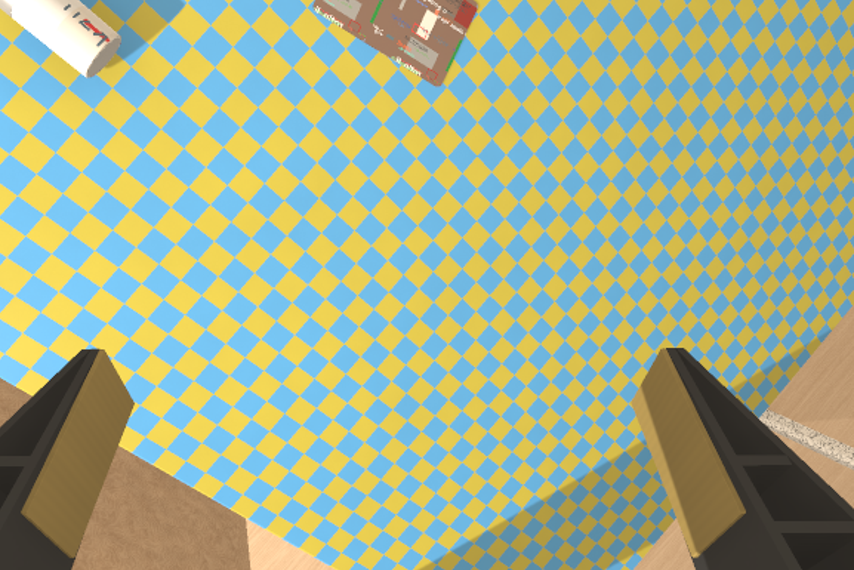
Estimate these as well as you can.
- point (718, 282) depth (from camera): 16.7 in
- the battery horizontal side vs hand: Left
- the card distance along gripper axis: 10.7 in
